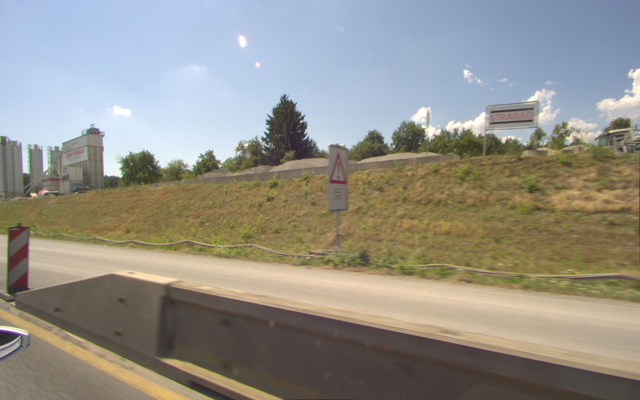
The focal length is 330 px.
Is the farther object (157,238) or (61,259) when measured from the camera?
(157,238)

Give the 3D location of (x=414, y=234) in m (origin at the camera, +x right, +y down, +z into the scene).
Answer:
(3.39, 0.98, 11.83)

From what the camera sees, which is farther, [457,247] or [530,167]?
[530,167]

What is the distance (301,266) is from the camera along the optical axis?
9495mm

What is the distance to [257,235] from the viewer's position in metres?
15.2

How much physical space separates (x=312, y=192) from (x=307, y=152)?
6241cm

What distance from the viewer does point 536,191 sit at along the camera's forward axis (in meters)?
12.0

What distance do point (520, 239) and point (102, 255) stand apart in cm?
1365

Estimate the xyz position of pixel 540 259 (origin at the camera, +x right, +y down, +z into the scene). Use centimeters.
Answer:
(608, 141, 903)

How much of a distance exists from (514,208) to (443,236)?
2.77 meters

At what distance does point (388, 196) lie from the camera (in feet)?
48.6

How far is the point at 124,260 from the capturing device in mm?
10092

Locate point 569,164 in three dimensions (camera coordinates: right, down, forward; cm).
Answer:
(991, -160, 1299)

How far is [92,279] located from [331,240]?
7.84m

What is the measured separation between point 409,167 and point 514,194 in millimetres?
5116

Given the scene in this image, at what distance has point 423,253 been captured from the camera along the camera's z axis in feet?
32.4

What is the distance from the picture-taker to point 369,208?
14316 mm

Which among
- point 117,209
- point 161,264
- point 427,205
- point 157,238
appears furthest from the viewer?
point 117,209

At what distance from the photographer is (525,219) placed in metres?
10.8

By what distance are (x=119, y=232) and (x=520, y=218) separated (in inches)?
826

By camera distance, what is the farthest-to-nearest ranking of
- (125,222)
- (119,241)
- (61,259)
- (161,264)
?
(125,222)
(119,241)
(61,259)
(161,264)

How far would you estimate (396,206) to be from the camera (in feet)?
45.6
